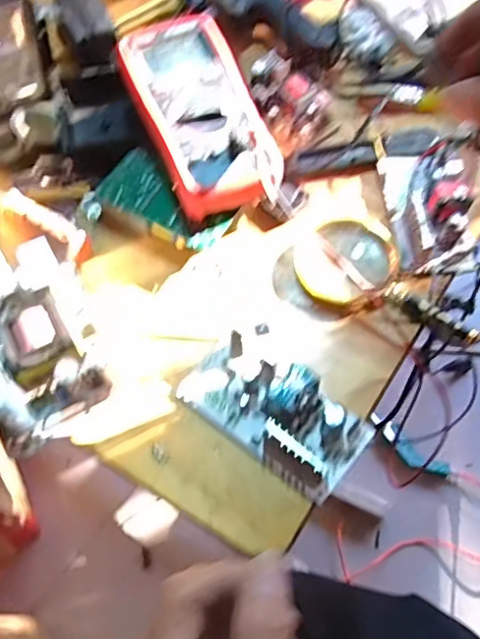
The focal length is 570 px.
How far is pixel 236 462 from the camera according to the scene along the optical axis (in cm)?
43.1

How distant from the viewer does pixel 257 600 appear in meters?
0.240

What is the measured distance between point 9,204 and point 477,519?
32.48 inches

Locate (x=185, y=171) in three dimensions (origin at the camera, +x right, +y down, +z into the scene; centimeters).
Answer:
(-4.4, -12.0, 48.6)

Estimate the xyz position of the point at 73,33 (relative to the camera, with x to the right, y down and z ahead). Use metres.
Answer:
(-0.153, -0.262, 0.570)

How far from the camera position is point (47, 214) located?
1.730ft

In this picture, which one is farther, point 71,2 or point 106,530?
point 106,530

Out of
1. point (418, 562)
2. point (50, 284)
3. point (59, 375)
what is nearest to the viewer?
point (59, 375)

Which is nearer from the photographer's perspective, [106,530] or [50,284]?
[50,284]

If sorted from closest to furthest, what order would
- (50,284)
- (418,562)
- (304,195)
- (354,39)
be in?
(50,284), (304,195), (354,39), (418,562)

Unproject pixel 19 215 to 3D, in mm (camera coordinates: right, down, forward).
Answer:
(-197, -91, 539)

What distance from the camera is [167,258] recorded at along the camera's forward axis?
52.7cm

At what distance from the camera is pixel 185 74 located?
530mm

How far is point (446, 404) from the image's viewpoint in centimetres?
99.8

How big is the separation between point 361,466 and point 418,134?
55.8 cm

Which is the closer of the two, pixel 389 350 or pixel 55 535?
pixel 389 350

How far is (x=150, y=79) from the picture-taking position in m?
0.523

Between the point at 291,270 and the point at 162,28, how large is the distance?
246 millimetres

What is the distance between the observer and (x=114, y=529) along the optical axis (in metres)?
0.941

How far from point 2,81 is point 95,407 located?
346 millimetres

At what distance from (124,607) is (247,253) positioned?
66.6 centimetres

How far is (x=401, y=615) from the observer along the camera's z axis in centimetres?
56.1

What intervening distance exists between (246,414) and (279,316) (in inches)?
3.85
